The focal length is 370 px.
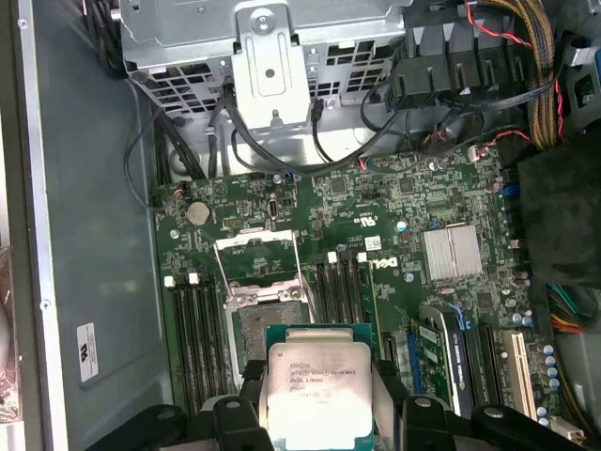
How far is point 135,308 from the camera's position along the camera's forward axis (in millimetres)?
273

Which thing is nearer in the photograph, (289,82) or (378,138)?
(289,82)

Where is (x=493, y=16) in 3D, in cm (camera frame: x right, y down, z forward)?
(13.1, -14.3, 24.7)

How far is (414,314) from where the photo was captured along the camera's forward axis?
0.315 meters

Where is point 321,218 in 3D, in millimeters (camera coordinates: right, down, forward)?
(20, -10, 321)

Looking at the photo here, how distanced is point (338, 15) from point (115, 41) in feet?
0.500

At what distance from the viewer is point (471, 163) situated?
12.72 inches

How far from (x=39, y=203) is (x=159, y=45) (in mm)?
139

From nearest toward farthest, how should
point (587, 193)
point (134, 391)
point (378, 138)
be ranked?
1. point (587, 193)
2. point (134, 391)
3. point (378, 138)

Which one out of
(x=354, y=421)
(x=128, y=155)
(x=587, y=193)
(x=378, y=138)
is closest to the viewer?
(x=354, y=421)

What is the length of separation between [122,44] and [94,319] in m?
0.183

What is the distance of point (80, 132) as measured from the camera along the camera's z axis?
0.744 ft

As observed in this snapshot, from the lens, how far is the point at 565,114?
0.864 ft

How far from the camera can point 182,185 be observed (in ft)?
1.014

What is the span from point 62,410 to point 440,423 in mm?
165

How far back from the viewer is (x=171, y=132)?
0.333 m

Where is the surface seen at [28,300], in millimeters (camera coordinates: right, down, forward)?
(-125, 33, 171)

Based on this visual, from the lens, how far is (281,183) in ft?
1.065

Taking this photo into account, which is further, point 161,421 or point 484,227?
point 484,227

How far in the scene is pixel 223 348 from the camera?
1.033ft

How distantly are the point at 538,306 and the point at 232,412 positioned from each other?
292 mm

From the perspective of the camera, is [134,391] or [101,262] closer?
[101,262]

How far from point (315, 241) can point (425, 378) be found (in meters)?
0.138
